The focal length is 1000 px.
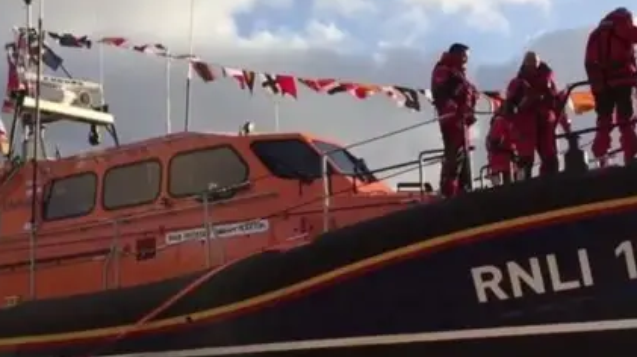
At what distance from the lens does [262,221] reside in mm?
7070

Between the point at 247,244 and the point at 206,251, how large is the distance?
0.31 metres

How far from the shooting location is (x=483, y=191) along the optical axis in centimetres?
569

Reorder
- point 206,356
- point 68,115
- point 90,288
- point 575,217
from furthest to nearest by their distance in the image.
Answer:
point 68,115 > point 90,288 > point 206,356 > point 575,217

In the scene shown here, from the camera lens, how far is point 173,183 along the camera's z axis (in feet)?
24.7

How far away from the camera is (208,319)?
252 inches

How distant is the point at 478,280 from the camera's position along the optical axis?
5675mm

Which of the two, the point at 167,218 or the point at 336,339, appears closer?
the point at 336,339

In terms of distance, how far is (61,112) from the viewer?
9.23 meters

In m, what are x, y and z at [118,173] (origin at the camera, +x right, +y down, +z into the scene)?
(-1.57, -0.04, 7.88)

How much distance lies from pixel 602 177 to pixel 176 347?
2936mm

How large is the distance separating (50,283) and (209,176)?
1594 millimetres

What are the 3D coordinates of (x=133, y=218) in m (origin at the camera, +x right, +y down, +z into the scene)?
(-1.40, 0.30, 7.62)

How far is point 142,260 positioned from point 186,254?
0.40m

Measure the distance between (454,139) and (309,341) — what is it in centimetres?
164

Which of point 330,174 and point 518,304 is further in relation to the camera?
point 330,174

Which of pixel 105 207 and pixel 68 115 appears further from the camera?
pixel 68 115

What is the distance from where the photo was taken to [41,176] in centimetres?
836

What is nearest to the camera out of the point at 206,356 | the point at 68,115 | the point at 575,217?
the point at 575,217

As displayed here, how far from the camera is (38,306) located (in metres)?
7.22

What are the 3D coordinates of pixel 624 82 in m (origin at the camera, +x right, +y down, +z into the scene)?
(1.79, -0.56, 5.80)

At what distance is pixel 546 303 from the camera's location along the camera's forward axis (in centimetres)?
555

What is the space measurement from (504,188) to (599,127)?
0.70 metres
